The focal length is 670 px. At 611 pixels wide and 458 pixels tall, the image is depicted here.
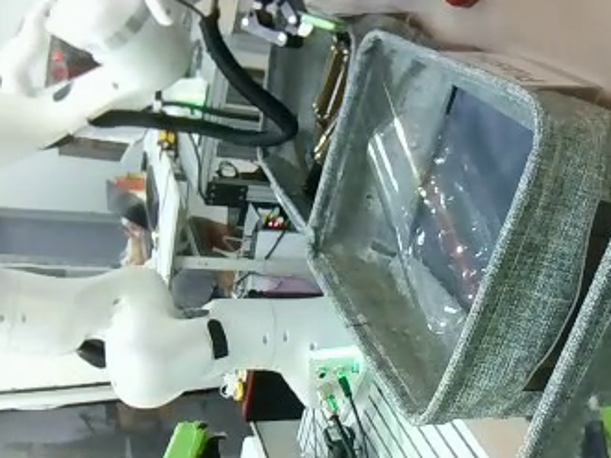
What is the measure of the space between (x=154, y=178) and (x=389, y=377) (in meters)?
2.626

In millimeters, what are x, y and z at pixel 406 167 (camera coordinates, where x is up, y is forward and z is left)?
(57, 622, -94)

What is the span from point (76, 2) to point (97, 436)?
3.471m

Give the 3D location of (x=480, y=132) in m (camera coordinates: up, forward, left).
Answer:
(0.081, 0.540, -0.144)

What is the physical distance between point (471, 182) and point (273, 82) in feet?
1.458

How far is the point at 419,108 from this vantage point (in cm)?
60.0

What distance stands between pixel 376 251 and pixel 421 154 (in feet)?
0.347

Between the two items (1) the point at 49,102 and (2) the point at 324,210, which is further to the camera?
(1) the point at 49,102

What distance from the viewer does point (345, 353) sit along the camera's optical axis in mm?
1017

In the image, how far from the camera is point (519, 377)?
15.34 inches

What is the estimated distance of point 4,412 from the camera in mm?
3588

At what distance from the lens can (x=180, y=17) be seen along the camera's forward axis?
2.138ft

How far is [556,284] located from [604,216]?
0.163ft

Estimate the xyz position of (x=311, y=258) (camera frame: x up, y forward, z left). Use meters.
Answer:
(-0.027, 0.619, -0.006)

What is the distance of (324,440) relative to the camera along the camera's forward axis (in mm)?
1082

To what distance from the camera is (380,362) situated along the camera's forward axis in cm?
48.1

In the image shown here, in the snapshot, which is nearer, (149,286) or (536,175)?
(536,175)

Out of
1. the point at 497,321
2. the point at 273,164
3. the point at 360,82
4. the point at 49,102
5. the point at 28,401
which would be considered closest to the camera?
the point at 497,321

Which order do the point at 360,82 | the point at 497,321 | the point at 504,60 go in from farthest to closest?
the point at 360,82, the point at 504,60, the point at 497,321

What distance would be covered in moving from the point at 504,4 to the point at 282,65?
418 millimetres

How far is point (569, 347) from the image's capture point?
0.313 metres

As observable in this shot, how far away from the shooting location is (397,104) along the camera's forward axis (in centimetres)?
60.5

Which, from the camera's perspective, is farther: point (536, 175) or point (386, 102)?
point (386, 102)
